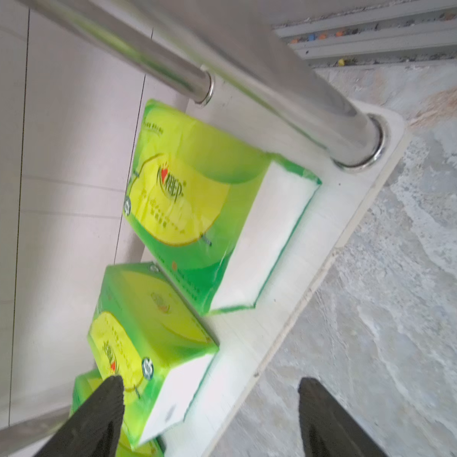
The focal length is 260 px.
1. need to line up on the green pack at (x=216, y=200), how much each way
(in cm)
Right 0.3 cm / up 4.1 cm
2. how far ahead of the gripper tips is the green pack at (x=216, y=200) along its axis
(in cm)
8.1 cm
